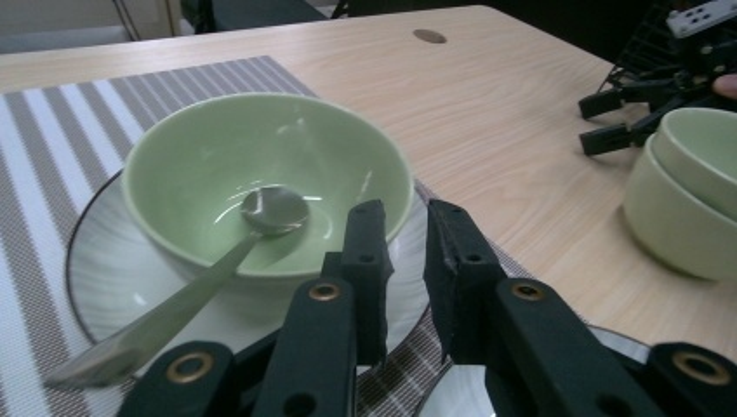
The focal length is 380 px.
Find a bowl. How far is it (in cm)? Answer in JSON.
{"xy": [242, 143], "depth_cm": 20.9}
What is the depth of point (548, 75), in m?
0.507
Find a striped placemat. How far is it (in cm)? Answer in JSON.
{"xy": [72, 125], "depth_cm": 27.0}
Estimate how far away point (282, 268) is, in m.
0.208
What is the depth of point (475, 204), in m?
0.289
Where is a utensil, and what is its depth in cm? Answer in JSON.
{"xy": [275, 212], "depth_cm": 20.8}
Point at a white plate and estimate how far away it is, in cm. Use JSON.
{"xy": [120, 278], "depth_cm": 18.2}
